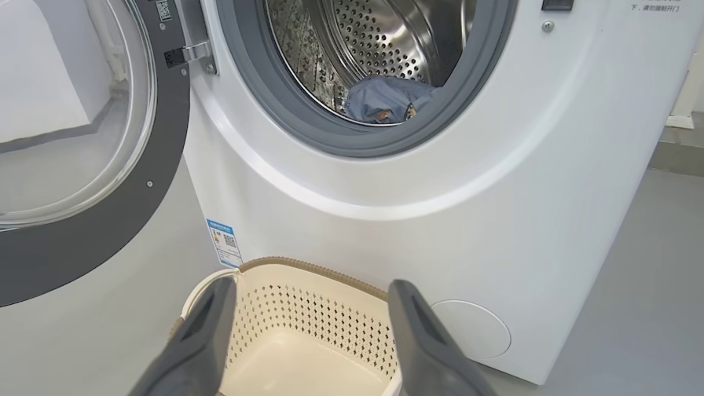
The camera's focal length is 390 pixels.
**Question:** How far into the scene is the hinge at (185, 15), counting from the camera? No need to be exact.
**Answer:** Approx. 46cm

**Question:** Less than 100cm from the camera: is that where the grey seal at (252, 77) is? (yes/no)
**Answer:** Yes

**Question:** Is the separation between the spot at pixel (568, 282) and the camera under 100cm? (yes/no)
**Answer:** Yes

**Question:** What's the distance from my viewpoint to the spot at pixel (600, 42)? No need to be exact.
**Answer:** Approx. 31cm

